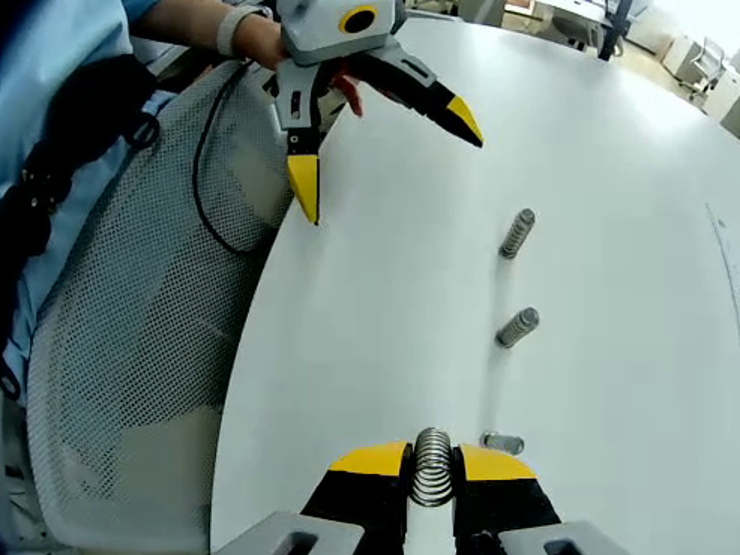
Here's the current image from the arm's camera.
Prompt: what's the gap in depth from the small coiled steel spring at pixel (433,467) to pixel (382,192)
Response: 21.9 centimeters

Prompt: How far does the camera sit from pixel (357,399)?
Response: 22.7 centimeters

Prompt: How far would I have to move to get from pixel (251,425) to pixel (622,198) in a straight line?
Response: 45.4 centimeters

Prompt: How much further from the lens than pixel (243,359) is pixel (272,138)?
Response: 6.7 centimeters

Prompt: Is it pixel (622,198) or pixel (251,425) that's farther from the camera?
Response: pixel (622,198)

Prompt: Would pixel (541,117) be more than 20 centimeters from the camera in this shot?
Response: yes

